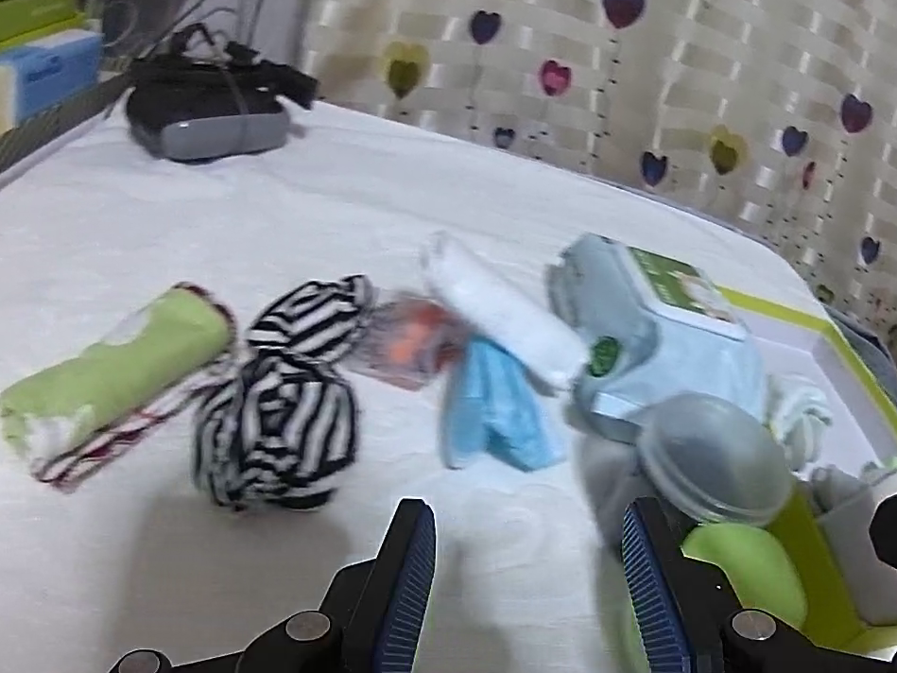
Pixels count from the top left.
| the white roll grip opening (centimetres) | 2.9 |
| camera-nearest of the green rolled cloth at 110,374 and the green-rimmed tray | green rolled cloth |
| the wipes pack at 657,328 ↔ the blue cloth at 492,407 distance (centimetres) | 9.1 |
